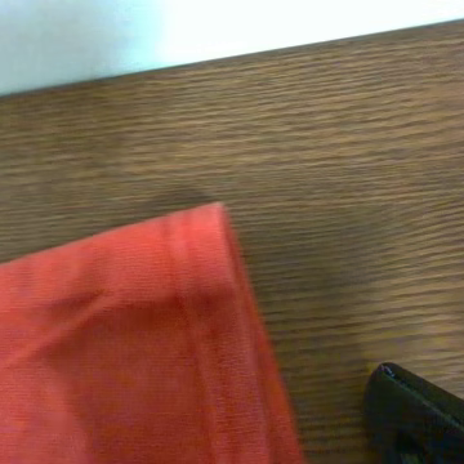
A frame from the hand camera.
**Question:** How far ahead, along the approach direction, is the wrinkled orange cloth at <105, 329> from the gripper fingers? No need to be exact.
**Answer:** It's 2 cm.

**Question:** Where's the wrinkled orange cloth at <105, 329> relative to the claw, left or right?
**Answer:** Looks like left.

